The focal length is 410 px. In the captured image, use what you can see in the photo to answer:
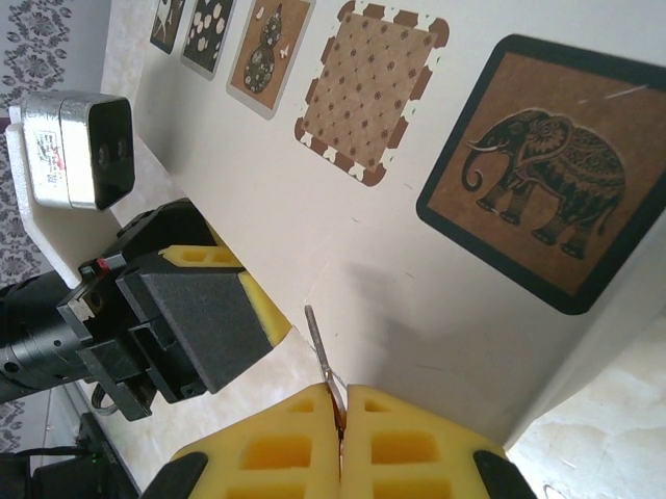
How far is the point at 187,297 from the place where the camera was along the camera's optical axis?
0.15 metres

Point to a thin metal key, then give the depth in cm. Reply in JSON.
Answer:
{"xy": [317, 344], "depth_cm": 10.8}

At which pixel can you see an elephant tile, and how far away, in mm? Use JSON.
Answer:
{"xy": [546, 177], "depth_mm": 70}

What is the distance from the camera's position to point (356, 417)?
0.07 m

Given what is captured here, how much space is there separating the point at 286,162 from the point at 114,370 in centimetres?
10.9

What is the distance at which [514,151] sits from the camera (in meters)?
0.07

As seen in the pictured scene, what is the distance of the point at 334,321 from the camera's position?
106 millimetres

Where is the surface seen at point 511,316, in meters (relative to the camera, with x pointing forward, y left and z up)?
(0.074, -0.032, -0.011)

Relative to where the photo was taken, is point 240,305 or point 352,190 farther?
point 240,305

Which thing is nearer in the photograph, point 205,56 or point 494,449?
point 494,449

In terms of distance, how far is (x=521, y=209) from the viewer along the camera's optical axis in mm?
73

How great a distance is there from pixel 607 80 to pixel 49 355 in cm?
21.9

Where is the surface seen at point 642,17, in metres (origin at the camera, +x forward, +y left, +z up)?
(0.062, -0.047, 0.036)

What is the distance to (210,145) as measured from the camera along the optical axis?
16.1 cm

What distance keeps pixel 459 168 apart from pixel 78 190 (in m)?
0.15

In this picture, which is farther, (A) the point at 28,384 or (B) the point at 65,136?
(A) the point at 28,384

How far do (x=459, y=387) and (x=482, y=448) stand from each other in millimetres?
16

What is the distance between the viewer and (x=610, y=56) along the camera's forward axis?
0.06 meters

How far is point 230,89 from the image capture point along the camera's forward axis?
15.1 centimetres
